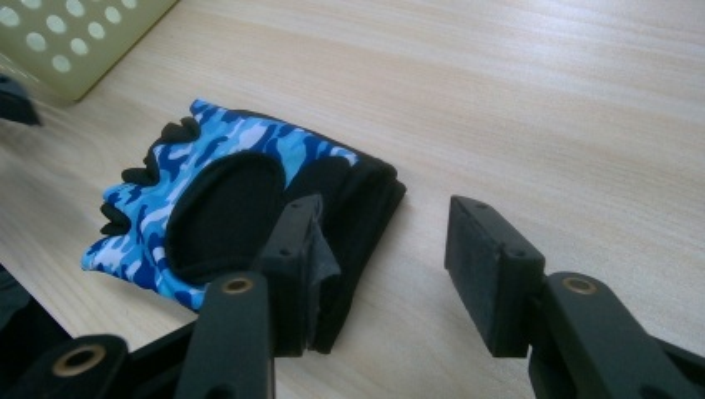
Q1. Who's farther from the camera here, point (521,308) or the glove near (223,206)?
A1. The glove near (223,206).

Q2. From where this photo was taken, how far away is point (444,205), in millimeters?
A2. About 142 mm.

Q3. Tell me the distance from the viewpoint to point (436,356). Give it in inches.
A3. About 4.6 in.

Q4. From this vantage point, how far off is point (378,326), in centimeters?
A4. About 12.5 cm.

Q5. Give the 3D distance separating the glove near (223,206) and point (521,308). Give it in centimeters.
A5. About 9.7 cm.

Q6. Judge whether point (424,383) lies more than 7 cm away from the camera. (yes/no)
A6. Yes.

